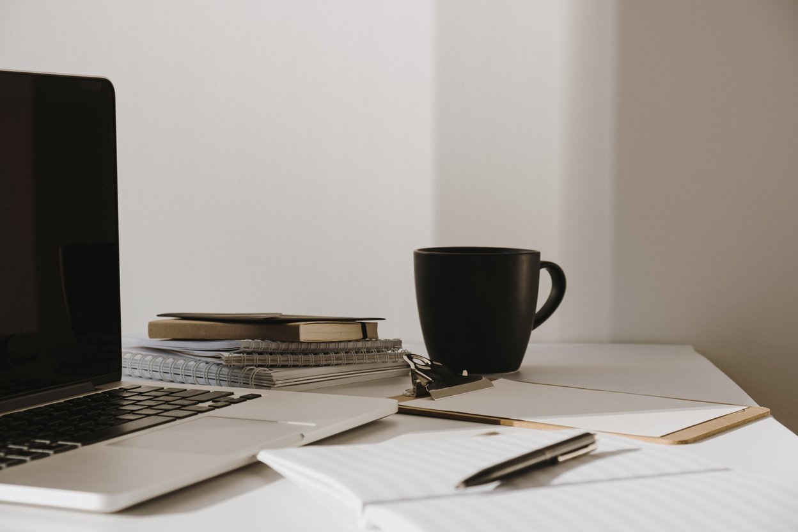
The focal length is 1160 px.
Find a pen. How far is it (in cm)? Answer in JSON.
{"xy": [534, 460], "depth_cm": 60.4}
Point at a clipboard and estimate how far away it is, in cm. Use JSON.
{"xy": [665, 440], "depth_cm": 71.2}
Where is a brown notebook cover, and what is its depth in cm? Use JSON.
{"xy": [263, 330], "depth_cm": 90.7}
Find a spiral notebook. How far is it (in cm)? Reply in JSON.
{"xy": [249, 373], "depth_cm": 87.2}
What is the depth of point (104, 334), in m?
0.828
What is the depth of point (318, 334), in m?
0.911
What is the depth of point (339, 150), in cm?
121.8
